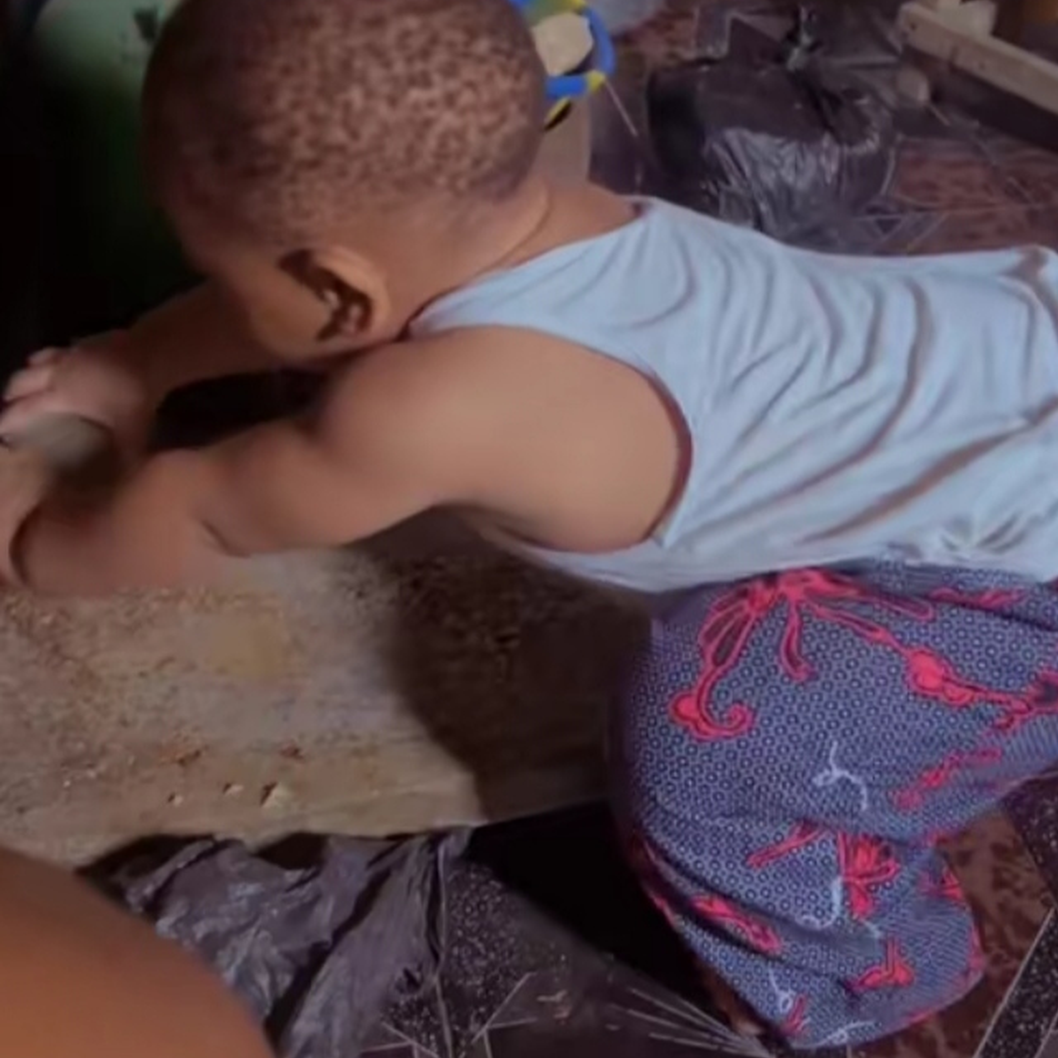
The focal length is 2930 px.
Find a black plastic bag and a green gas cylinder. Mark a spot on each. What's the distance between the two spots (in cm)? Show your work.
Black plastic bag: at (301, 934), depth ≈ 197.8 cm
Green gas cylinder: at (106, 134), depth ≈ 223.2 cm
Difference across the image ≈ 59.2 cm
Depth difference = 223.2 - 197.8 = 25.4 cm
Total distance = sqrt(difference across the image^2 + depth difference^2) = sqrt(59.2^2 + 25.4^2) = 64.4 cm
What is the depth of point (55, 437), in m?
1.988
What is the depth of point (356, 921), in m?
1.987
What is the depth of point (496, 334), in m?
1.762
